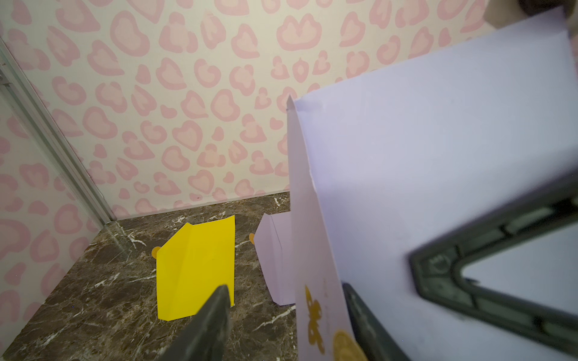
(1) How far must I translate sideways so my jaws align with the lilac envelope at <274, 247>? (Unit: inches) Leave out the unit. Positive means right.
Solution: -0.7
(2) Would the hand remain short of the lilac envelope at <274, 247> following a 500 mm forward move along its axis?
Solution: Nope
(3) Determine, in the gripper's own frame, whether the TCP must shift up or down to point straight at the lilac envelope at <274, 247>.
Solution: down
